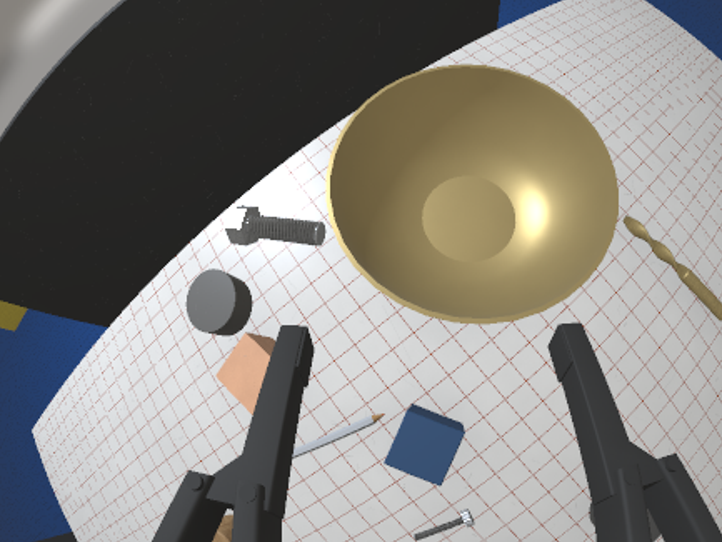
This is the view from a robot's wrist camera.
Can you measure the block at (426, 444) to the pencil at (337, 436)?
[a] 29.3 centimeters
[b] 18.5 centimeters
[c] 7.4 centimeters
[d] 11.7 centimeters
c

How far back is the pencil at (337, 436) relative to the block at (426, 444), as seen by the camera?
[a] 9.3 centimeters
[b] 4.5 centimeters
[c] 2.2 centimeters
b

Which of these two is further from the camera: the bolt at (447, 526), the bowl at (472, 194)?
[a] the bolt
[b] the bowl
b

